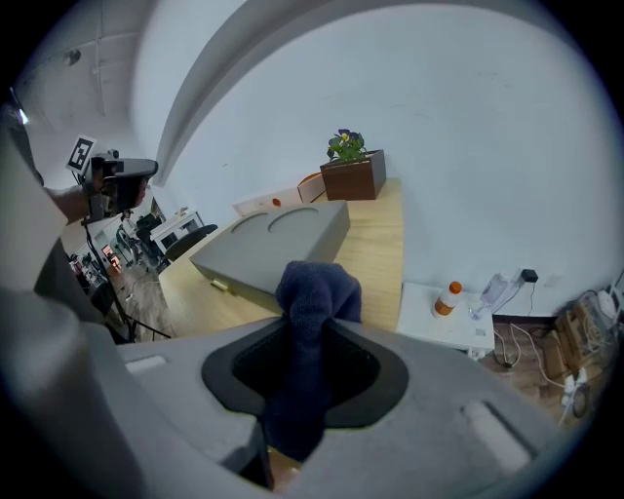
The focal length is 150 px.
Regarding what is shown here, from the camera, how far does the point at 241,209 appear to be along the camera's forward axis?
0.519 m

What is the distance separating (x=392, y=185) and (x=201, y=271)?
51.0 centimetres

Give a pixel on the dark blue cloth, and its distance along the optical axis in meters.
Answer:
(315, 287), 0.100 meters

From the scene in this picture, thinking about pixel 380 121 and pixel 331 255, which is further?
pixel 380 121

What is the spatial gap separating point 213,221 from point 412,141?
1644 millimetres

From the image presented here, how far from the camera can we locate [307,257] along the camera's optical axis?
13.7cm

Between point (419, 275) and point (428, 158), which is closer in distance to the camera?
point (428, 158)

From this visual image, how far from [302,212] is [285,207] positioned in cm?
6.5

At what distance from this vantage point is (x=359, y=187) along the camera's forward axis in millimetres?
323

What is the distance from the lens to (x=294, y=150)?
1.764 feet

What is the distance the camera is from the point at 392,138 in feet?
1.172

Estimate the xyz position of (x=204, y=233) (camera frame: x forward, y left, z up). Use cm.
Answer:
(105.8, 85.6, 11.0)

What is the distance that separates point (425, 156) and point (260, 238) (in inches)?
20.19

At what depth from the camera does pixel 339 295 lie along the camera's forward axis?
107 mm

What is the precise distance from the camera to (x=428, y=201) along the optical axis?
1.329 ft

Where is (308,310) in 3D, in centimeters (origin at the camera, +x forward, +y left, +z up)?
(9.6, 0.0, -4.4)

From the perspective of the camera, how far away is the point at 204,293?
0.212 m

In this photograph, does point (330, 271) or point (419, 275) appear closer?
point (330, 271)
